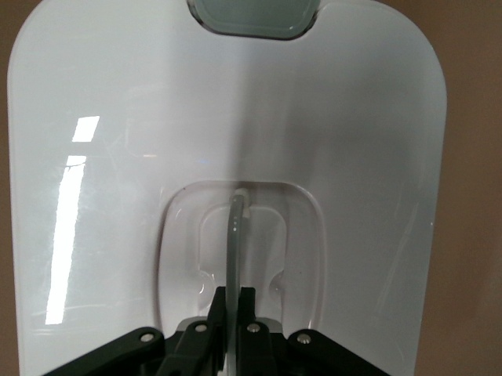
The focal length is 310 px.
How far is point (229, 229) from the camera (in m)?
0.174
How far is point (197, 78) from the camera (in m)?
0.173
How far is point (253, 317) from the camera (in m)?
0.129
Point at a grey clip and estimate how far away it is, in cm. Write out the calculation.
Pixel: (256, 16)
Opposite edges: (197, 19), (313, 19)
Span in the image = 313 - 197 = 116 px
True span ≈ 6.5 cm
Distance from the camera = focal length · true span / span in the image = 310 · 6.5 / 116 = 17.4 cm
